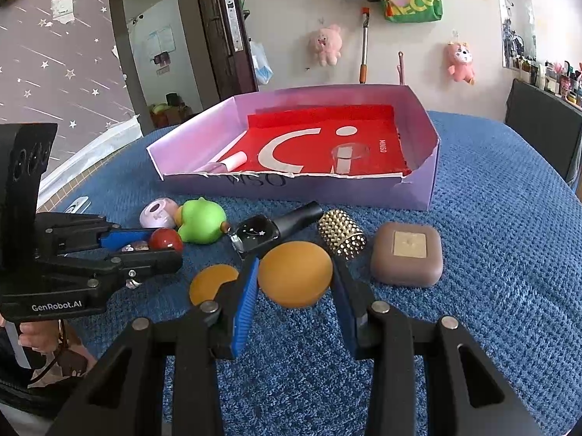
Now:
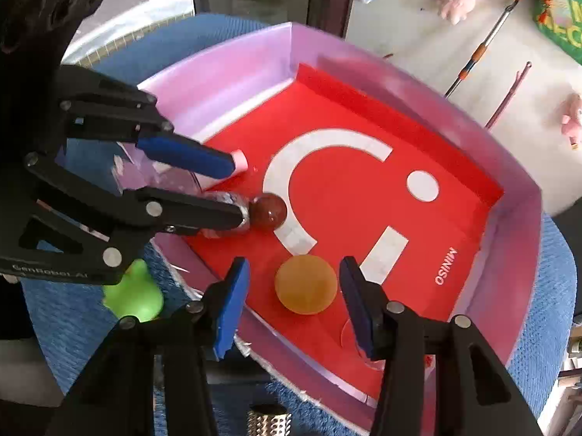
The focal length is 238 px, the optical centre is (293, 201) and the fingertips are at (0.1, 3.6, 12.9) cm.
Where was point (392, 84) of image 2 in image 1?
[303, 99]
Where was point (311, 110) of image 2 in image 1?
[266, 134]
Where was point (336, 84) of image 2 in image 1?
[273, 115]
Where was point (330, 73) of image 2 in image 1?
[267, 113]
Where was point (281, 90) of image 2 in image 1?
[243, 135]
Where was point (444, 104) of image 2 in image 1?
[337, 89]
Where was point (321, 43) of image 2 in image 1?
[255, 99]
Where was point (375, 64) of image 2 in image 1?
[289, 94]
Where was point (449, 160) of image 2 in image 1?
[354, 114]
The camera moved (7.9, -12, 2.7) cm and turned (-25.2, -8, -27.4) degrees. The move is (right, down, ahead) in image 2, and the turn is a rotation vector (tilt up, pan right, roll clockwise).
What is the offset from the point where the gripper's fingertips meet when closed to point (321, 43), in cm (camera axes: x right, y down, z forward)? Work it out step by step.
Same point in image 1: (255, 99)
Lens distortion: too large to triangulate
Depth ≈ 24.7 cm
Right of the camera ≈ 3.4 cm
Down from the camera ≈ -19.8 cm
Offset = (right, down, depth) − fingertips = (3.4, -19.8, 24.7) − (0.1, 3.6, 12.9) = (3.3, -23.4, 11.8) cm
Between the fingers? no
